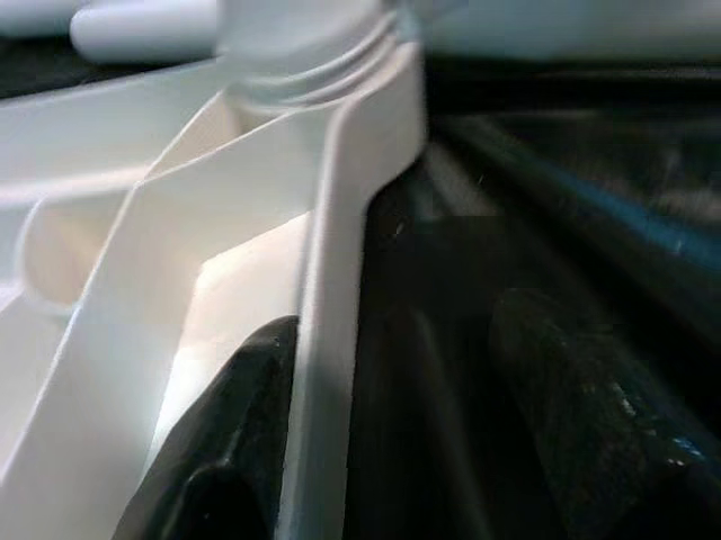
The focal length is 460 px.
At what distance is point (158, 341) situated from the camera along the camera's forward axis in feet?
0.442

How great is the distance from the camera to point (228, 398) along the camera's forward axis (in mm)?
69

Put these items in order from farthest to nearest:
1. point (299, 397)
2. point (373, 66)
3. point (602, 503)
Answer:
point (373, 66), point (299, 397), point (602, 503)

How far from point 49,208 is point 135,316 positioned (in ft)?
0.227

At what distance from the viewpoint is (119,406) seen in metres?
0.118

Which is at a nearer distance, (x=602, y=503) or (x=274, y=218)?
(x=602, y=503)

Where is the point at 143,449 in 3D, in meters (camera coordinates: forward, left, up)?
(0.117, 0.058, -0.047)

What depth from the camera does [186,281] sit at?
15.0 cm

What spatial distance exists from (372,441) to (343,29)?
100mm

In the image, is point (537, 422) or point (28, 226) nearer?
point (537, 422)

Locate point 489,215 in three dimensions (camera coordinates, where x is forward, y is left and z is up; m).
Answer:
(0.133, -0.036, 0.016)

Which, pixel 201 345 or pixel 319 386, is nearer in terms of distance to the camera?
pixel 319 386

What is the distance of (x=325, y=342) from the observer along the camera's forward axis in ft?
0.310

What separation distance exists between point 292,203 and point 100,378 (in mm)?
73

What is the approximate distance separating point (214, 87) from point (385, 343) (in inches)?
4.38

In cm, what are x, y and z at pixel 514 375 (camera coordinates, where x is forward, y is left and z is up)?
(8.9, -2.9, -2.1)

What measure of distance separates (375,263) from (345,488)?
6.3cm

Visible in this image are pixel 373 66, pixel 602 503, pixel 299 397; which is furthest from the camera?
pixel 373 66

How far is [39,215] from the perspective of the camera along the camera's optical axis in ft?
0.526

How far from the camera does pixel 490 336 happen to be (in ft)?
0.336

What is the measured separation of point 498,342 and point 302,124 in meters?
0.082

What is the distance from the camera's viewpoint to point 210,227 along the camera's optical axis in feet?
0.498

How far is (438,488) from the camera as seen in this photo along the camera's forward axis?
9.1 centimetres
